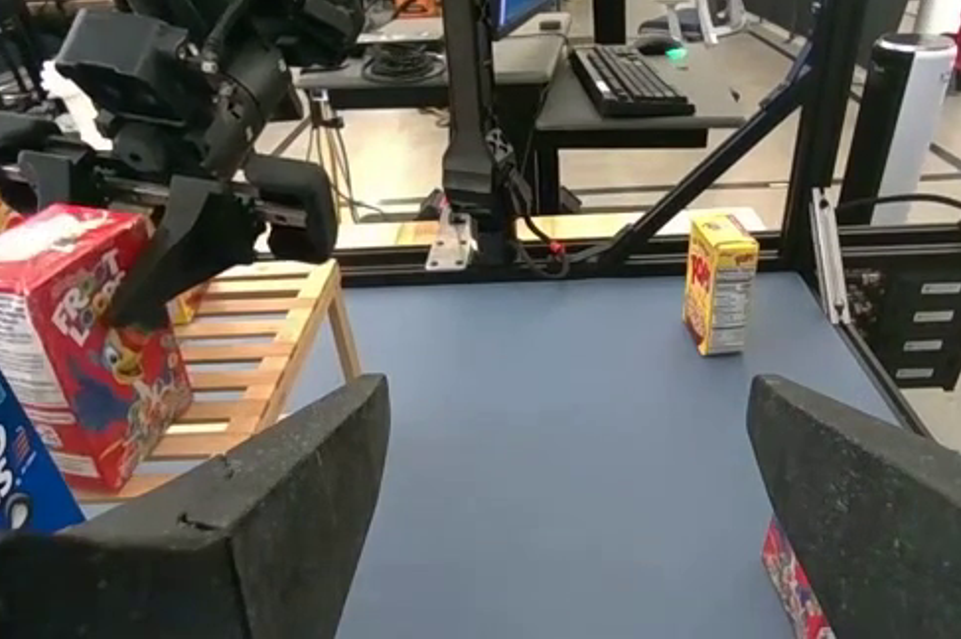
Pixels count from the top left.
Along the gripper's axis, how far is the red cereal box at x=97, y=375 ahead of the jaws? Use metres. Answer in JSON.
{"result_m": 0.152}

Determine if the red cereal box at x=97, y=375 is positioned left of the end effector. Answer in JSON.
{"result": true}

